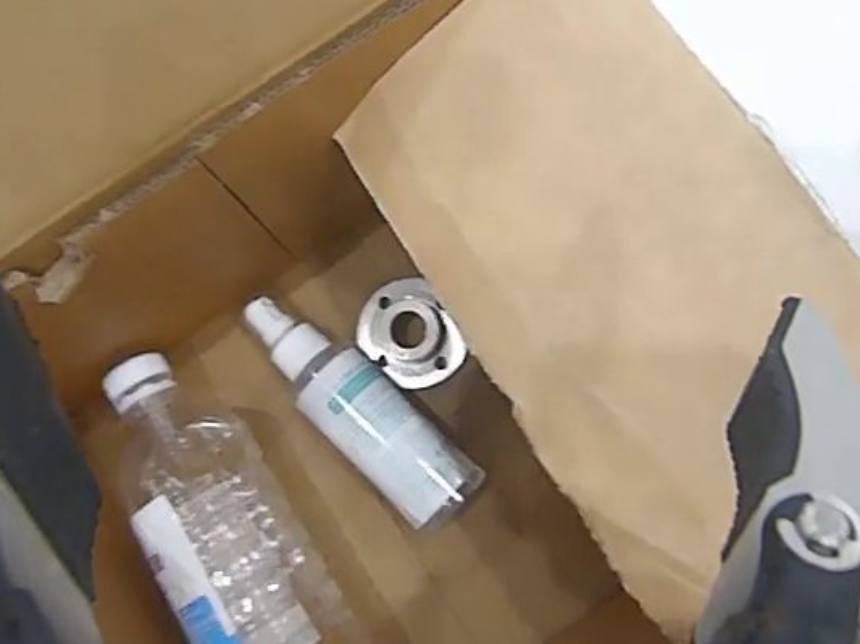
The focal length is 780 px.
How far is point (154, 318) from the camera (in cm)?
36.0
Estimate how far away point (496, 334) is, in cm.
28.2
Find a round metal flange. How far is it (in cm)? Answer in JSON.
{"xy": [410, 330], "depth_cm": 39.5}
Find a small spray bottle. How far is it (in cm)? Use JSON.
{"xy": [367, 417], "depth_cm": 35.6}
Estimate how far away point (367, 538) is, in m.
0.377
